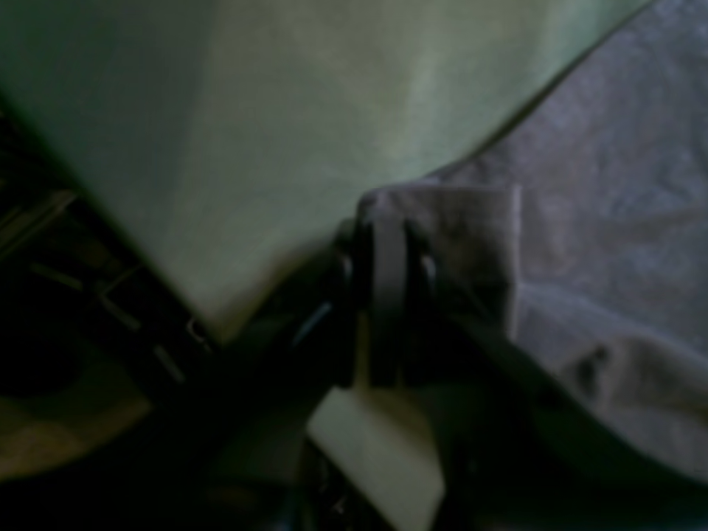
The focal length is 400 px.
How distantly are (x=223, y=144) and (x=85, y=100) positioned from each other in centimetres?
4.9

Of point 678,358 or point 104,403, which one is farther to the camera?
point 104,403

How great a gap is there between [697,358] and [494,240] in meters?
0.108

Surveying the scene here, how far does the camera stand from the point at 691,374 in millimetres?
160

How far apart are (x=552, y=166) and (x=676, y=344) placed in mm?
93

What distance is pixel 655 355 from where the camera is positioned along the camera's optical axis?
0.159m

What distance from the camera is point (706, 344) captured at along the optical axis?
16.4cm

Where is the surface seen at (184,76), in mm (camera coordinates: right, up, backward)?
(-62, 69, -150)

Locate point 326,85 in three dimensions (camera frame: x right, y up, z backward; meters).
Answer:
(-0.010, 0.069, -0.156)

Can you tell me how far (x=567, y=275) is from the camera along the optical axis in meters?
0.161

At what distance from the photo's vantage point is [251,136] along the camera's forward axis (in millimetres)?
151

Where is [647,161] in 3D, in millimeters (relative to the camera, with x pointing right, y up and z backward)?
(127, 45, -167)

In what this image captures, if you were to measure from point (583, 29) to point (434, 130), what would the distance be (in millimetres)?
85

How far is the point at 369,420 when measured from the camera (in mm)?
145

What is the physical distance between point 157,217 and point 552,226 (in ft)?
0.493

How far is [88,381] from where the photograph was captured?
846mm

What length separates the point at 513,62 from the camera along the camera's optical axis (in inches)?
6.50

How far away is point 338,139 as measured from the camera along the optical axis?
154 millimetres

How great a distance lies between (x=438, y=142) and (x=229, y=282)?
0.316 feet

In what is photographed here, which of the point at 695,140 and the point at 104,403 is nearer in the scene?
the point at 695,140
